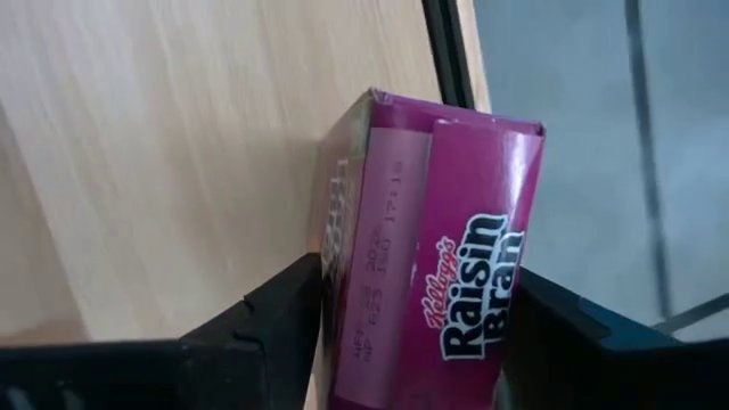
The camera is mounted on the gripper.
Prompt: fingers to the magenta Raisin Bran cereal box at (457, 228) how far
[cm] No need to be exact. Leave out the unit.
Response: 4

